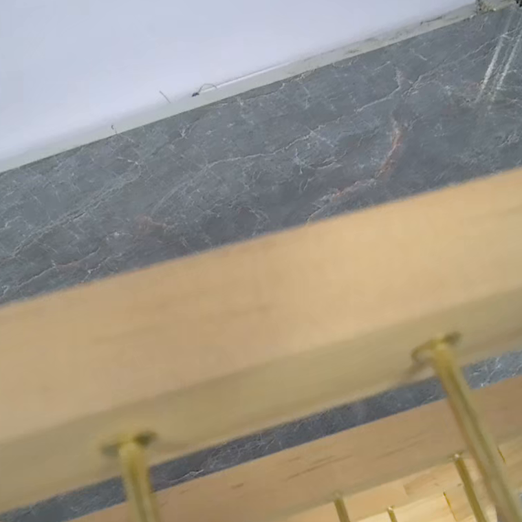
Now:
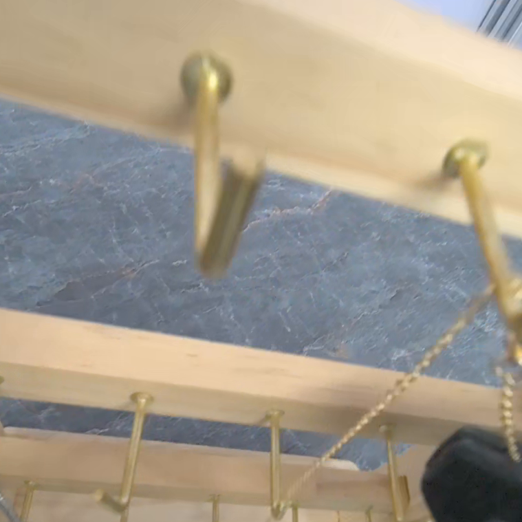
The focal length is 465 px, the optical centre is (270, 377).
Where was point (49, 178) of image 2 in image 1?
[113, 232]
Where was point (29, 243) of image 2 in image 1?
hidden
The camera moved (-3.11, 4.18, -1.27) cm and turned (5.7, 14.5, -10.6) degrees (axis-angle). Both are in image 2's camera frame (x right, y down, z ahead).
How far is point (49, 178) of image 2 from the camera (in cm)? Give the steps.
Match in image 1: (113, 232)
Lens distortion: small, but non-square pixels can throw off triangulation
Estimated depth ≈ 38.4 cm
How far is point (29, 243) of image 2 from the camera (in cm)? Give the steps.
Match in image 1: hidden, so can't triangulate
Estimated depth ≈ 35.0 cm
